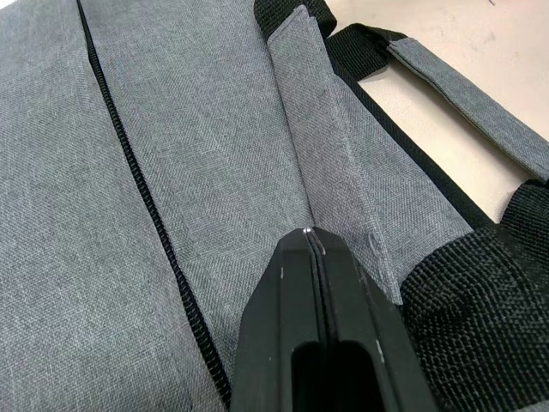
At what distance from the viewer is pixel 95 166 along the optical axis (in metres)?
0.11

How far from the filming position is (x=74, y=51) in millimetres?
130

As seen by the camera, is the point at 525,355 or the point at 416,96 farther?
the point at 416,96

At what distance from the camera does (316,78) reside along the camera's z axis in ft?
0.35

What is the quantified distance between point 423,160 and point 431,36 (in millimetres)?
83

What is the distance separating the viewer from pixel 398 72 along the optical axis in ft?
0.49

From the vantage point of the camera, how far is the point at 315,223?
0.10 m

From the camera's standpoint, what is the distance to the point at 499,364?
0.07 metres

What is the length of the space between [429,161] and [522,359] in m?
0.06

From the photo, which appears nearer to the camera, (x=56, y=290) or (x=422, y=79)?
(x=56, y=290)

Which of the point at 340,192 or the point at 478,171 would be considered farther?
the point at 478,171

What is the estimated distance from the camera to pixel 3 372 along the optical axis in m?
0.08

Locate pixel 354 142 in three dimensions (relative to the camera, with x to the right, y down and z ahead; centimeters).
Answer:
(2.5, -2.0, 10.6)

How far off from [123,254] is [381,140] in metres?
0.09

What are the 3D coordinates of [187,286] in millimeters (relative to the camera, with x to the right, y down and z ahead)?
(-24, 22, 93)

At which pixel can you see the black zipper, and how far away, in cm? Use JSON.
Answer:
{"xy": [145, 195], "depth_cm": 10.6}

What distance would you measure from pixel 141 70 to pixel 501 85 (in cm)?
14.6

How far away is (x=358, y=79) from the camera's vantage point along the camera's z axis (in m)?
0.15
